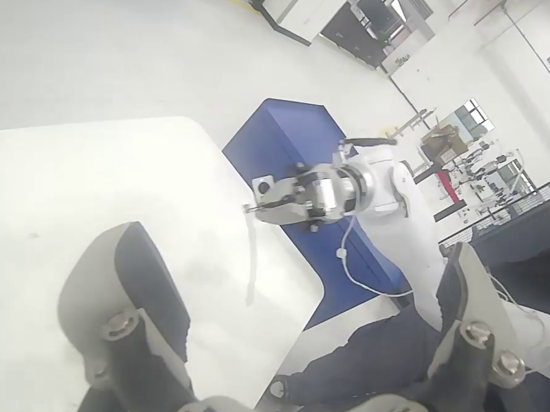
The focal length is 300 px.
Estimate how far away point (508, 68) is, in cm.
537.5
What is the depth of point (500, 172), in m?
5.635
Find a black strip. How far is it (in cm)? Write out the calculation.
Location: (256, 4)
Endpoints: (250, 0), (300, 43)
Size in the image = √((300 − 250)² + (43 − 0)²) = 66 px
Actual size ≈ 93.6 cm
Depth = focal length × actual size / size in the image = 300 × 93.6 / 66 = 425.5 cm
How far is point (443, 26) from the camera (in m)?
5.497
